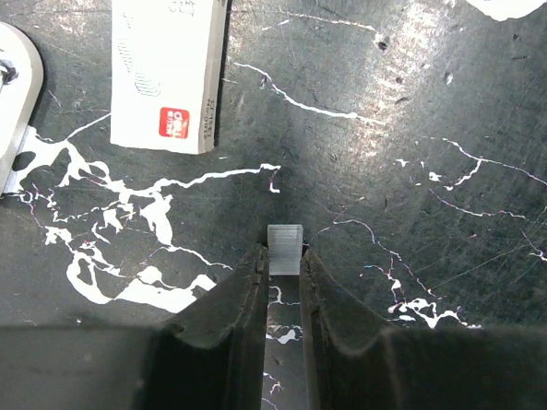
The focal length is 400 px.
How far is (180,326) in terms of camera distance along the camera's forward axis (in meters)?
0.07

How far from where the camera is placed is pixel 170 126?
0.12 m

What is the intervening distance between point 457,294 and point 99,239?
5.51 inches

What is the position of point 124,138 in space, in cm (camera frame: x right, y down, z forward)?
(-4.3, -1.9, 11.7)

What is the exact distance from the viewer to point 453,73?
0.13 meters

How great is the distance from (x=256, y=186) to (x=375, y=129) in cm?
4.6

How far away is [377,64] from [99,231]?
115mm

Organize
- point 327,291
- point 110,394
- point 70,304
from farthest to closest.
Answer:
point 70,304 → point 327,291 → point 110,394

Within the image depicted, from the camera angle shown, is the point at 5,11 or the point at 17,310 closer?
the point at 5,11

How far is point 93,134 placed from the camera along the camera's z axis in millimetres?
138

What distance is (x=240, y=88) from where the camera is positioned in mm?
133

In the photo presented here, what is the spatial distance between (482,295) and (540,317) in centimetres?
2.8

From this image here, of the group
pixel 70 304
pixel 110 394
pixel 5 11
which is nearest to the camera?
pixel 110 394

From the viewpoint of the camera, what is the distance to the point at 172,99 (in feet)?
0.38

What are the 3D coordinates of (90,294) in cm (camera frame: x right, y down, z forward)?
(-7.0, 3.4, 15.6)

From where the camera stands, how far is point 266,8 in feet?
0.41

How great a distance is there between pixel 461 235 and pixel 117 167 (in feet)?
0.42

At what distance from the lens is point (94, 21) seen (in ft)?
0.42

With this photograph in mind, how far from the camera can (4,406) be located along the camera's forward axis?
0.03 metres

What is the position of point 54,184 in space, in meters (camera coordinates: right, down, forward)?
(-0.077, -0.007, 0.143)

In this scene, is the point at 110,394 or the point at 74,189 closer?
the point at 110,394

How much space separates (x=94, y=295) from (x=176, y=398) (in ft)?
0.42

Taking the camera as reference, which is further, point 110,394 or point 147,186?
point 147,186
